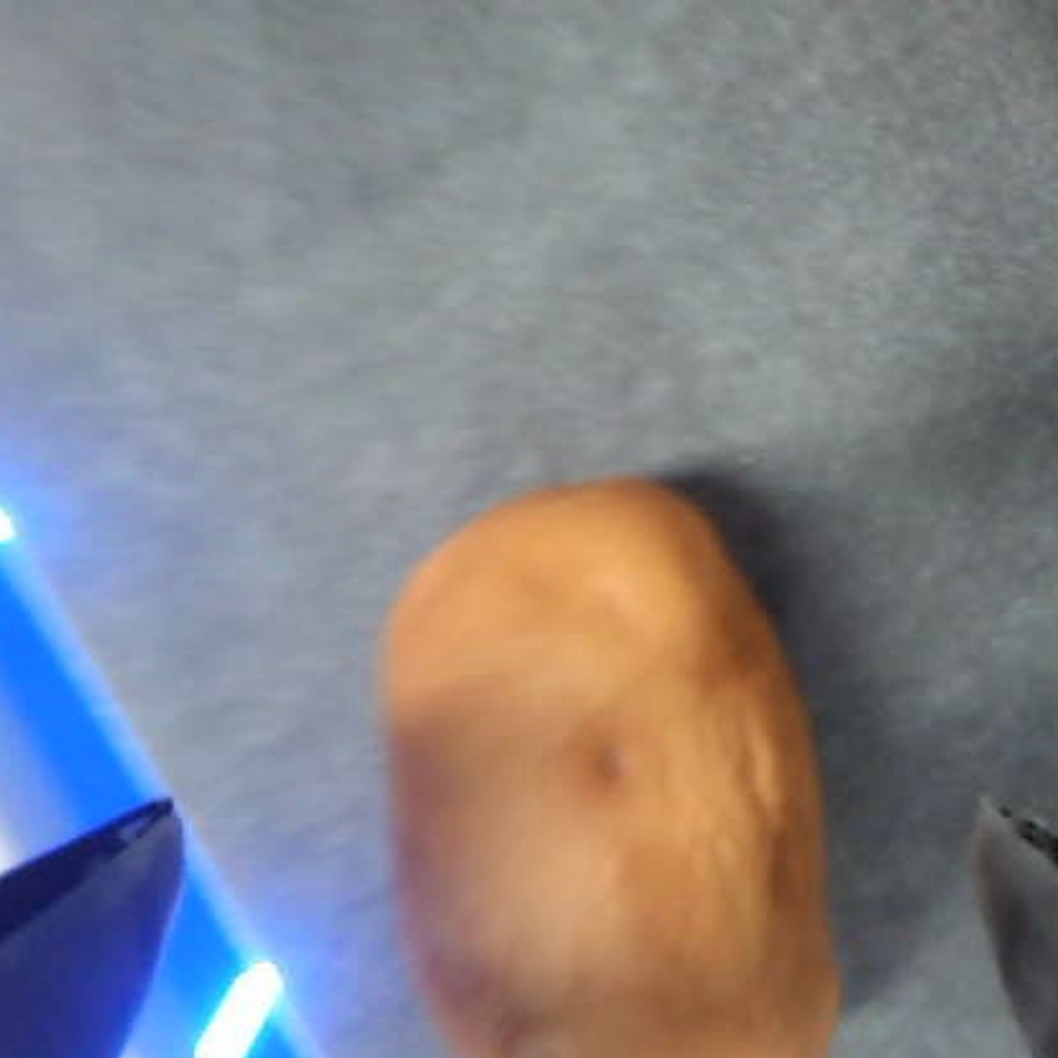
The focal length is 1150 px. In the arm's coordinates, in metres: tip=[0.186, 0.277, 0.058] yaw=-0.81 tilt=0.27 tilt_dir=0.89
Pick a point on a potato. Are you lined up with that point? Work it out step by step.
Potato: pixel (609, 806)
Spot straight below the gripper: (603, 818)
Offset right in the picture ≈ 0.001 m
Offset up in the picture ≈ 0.001 m
Picture right, in the arm's axes = (cos(yaw), sin(yaw)) = (cos(-0.81), sin(-0.81)) = (0.689, -0.724)
Picture up, in the arm's axes = (-sin(yaw), cos(yaw)) = (0.724, 0.689)
Move = offset right * picture right + offset up * picture up = 0.001 * (0.689, -0.724) + 0.001 * (0.724, 0.689) = (0.001, 0.000) m
Target = tip + move = (0.186, 0.277) + (0.001, 0.000) = (0.187, 0.277) m
Length of the move = sqrt(0.001^2 + 0.000^2) = 0.001 m
Lined up (within 0.02 m)? 0.001 < 0.02, so yes
